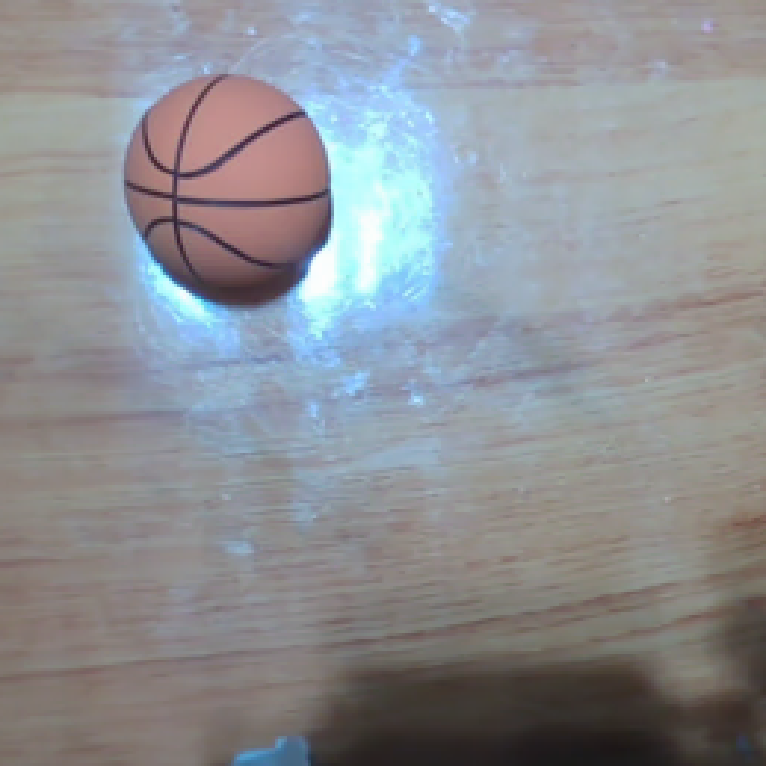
Prompt: I need the width of the basketball. I need it in inches.
Response: 2.3

